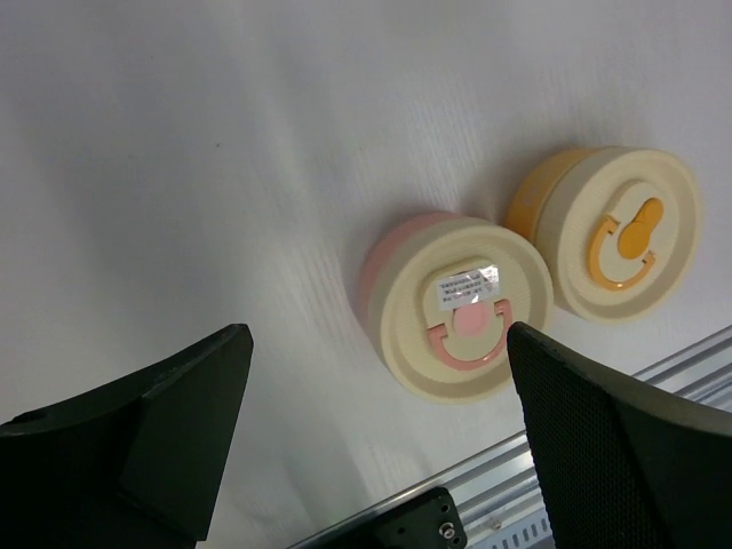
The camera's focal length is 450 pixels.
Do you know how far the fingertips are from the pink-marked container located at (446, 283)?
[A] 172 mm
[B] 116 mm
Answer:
[B]
